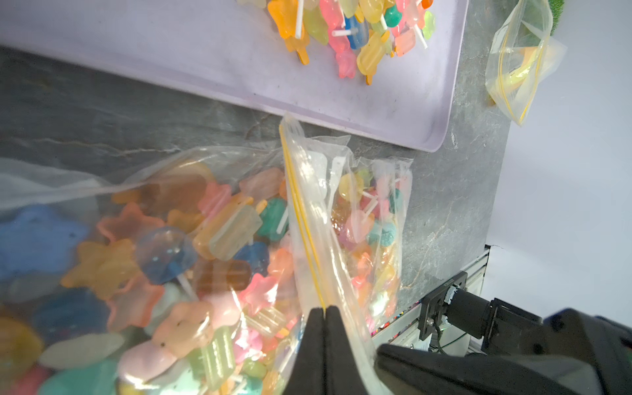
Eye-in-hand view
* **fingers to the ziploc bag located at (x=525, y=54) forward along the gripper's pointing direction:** 11.8 inches
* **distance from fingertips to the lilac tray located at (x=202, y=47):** 4.9 inches
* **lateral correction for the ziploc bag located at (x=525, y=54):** right
